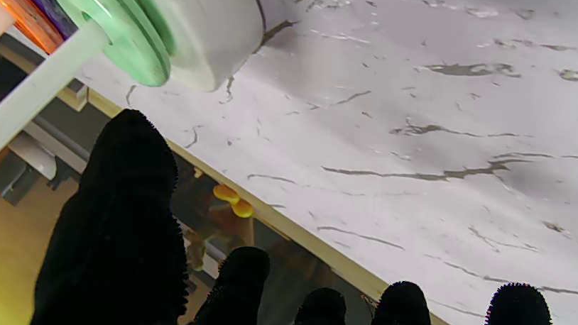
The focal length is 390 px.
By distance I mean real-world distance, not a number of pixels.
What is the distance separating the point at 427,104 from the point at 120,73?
35.9 cm

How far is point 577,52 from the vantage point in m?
0.093

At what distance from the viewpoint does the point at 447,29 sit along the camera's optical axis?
4.37 inches

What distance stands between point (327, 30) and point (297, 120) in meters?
0.079

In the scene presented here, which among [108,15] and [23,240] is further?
[23,240]

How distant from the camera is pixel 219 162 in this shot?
427mm

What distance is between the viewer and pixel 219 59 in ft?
0.494

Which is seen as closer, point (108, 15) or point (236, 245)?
point (108, 15)

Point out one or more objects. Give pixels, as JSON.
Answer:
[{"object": "green ring", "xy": [109, 17]}]

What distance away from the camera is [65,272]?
0.062 metres

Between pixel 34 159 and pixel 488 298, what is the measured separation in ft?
2.935

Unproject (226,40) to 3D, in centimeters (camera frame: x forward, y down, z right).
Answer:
(14.9, -4.6, -2.4)

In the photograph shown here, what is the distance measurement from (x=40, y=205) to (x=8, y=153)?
0.159 metres

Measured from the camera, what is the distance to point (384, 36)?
0.129m

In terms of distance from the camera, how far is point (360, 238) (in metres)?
0.316

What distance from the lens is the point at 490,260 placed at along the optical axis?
202mm

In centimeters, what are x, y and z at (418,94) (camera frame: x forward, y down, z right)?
(13.9, -2.4, 4.6)

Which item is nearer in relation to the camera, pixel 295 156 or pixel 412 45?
pixel 412 45
